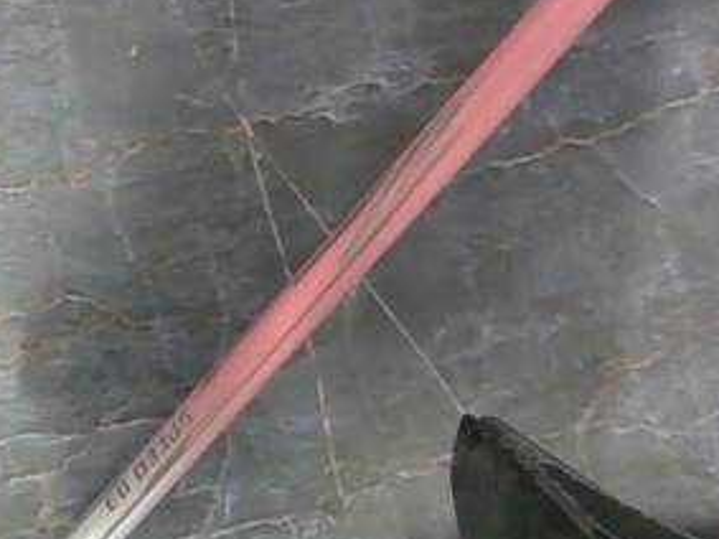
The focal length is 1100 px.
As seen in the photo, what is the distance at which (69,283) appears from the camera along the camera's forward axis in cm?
15.6

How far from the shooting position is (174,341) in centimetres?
16.0

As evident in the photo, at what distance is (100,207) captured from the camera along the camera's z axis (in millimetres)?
153

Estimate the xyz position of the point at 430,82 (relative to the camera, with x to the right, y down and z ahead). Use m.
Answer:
(0.009, -0.025, 0.152)

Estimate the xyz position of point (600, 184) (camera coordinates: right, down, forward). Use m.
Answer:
(0.033, -0.012, 0.158)

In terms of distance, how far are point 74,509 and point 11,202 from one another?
50 millimetres

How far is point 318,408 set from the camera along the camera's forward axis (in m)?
0.165

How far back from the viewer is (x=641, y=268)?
0.163m

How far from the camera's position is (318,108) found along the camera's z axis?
0.152m

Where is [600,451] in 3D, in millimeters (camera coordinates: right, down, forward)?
(36, 28, 171)

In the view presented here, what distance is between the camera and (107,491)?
0.167 metres

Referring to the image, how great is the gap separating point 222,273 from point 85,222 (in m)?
0.021

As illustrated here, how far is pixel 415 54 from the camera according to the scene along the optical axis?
0.151 m

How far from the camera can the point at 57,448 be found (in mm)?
164

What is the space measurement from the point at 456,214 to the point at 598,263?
0.022 metres

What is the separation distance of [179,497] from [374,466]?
0.031m
